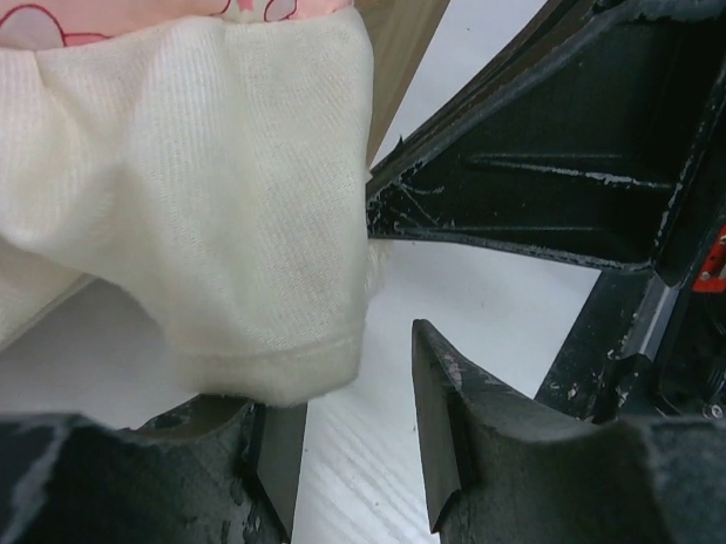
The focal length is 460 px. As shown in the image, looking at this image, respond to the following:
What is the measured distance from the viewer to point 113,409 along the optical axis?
18.6 cm

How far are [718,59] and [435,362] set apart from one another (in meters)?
0.082

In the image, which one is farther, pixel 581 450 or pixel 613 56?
pixel 613 56

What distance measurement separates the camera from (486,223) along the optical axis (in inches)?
4.75

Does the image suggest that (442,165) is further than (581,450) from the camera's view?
Yes

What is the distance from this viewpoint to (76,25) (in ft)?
0.317

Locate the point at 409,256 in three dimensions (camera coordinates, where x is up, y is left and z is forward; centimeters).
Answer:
(0.9, -2.7, 26.3)

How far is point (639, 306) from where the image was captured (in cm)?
30.6

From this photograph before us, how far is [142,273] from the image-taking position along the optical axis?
9.4 centimetres

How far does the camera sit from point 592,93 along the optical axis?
3.89 inches

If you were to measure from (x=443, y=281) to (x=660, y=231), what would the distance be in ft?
0.526

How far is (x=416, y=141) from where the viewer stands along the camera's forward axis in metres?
0.114

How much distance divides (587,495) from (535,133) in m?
0.087

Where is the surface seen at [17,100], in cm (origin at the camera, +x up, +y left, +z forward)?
(3.5, 7.0, 9.2)

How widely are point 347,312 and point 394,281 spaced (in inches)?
6.14

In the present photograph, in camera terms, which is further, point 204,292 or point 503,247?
point 503,247

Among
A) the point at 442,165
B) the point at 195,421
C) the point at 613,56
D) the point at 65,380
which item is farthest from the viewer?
the point at 65,380

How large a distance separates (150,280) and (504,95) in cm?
8.6

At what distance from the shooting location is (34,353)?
0.186 m

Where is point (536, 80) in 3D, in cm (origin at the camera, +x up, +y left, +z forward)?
(4.2, -3.8, 9.9)

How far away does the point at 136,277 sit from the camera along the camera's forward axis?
0.313ft

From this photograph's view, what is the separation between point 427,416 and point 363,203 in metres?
0.053

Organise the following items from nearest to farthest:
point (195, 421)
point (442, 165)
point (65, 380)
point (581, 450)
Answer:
point (581, 450) → point (195, 421) → point (442, 165) → point (65, 380)
